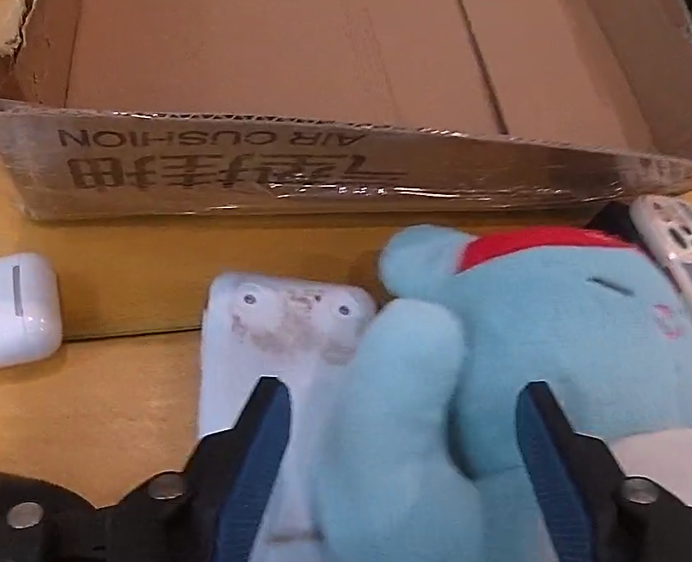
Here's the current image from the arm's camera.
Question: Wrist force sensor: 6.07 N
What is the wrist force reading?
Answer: 6.07 N

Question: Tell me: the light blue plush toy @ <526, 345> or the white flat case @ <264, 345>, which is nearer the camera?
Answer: light blue plush toy

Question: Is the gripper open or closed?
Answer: It's open.

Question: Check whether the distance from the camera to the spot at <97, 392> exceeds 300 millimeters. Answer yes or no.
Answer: No

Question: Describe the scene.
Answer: A light blue plush toy lies on a wooden surface, partly over a flat white object with smudges on it. An open cardboard box with printed text sits behind them, and a small white rounded case is on the left. Two dark gripper fingers with blue inner pads reach in from the bottom.

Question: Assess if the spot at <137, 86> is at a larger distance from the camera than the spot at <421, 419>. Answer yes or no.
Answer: Yes

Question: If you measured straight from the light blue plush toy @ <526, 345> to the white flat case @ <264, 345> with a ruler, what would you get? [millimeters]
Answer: 91

